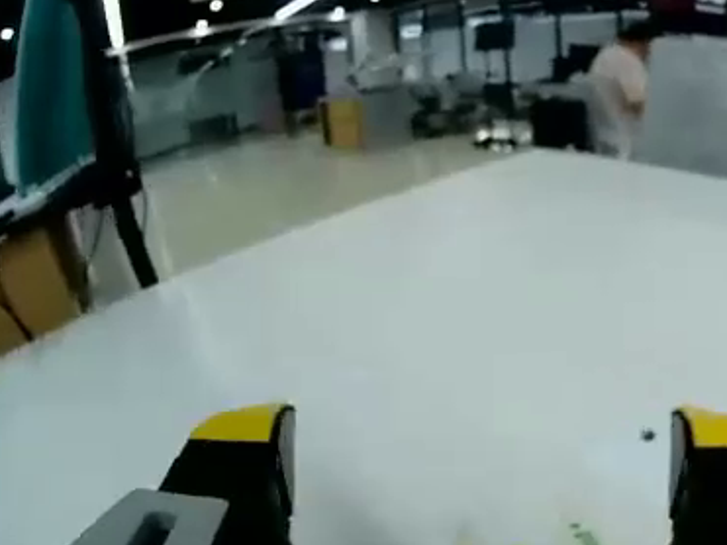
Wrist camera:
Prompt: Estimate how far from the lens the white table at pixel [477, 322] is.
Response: 0.31 m

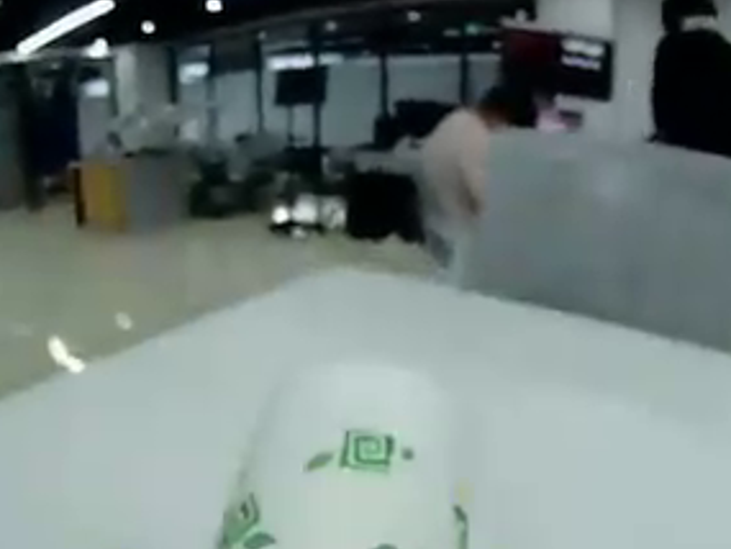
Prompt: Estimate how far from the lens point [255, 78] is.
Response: 5.30 m

